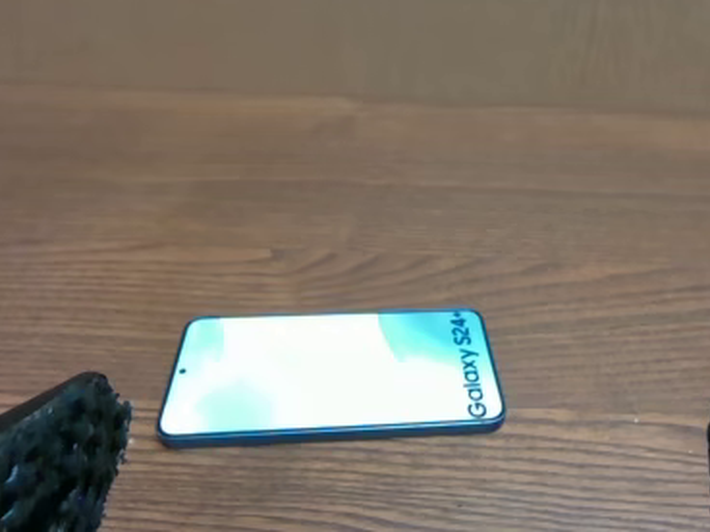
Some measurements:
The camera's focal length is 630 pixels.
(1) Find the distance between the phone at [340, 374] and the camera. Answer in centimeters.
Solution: 30.3 centimeters
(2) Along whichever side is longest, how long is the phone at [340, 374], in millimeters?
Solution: 156 millimeters
